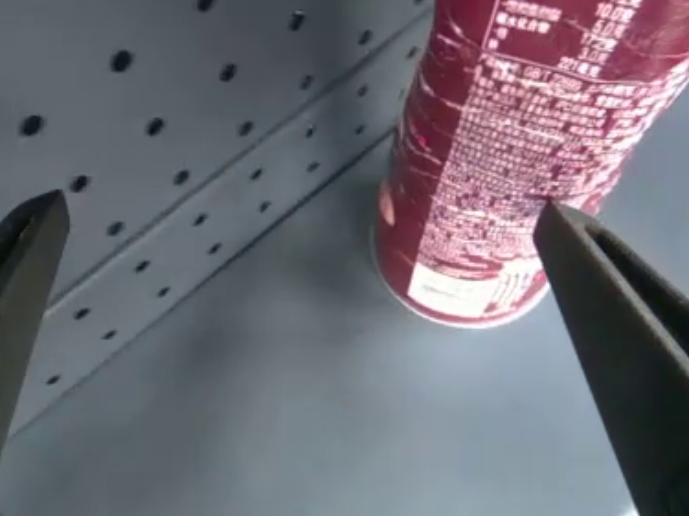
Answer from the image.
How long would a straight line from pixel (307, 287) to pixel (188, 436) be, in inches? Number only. 2.8
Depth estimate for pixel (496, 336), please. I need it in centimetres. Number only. 22.7
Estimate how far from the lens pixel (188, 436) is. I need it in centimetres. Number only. 21.1
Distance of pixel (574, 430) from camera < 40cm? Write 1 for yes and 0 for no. 1
